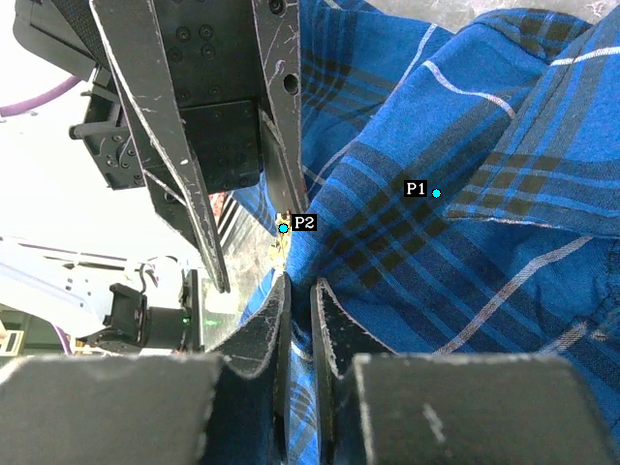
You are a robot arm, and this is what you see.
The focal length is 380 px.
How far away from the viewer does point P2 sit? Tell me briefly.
Point P2 sits about 17.2cm away.
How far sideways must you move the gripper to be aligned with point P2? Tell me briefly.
About 0.9cm left.
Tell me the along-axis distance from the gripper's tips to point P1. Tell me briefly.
Approximately 3.5cm.
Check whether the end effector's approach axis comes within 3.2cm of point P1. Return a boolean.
False
